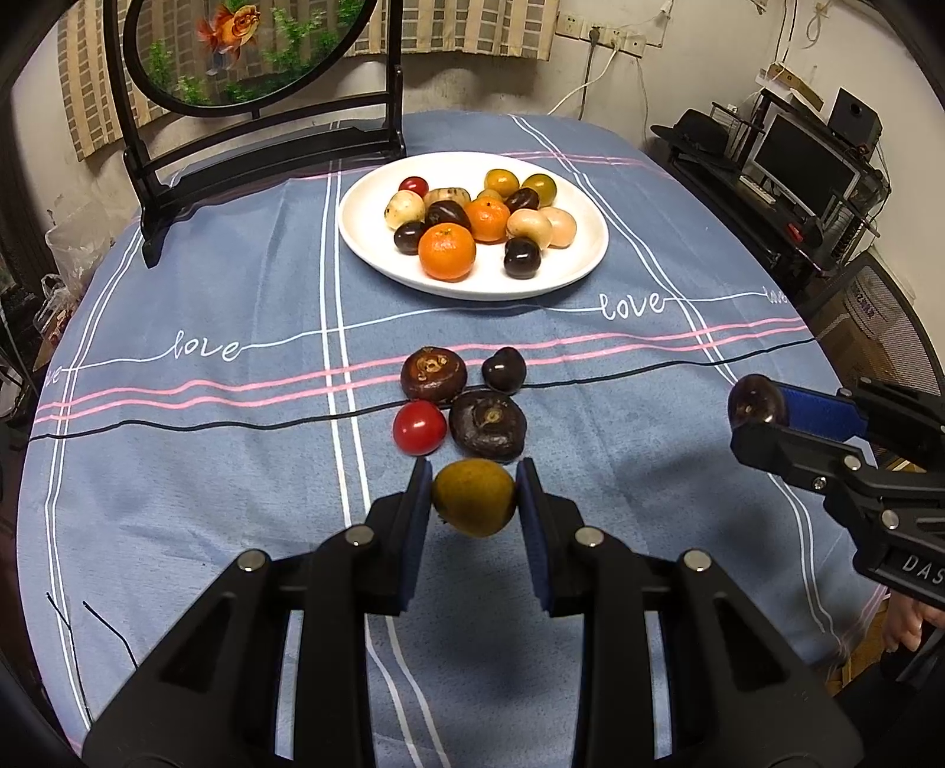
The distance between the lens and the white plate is 313 mm.
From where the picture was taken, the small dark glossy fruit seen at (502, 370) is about 231 mm away.
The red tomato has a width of 32 mm.
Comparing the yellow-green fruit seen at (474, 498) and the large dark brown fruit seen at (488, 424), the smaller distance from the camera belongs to the yellow-green fruit.
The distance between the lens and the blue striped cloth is 185 mm.
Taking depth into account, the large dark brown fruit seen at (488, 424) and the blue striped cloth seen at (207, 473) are 187 mm apart.
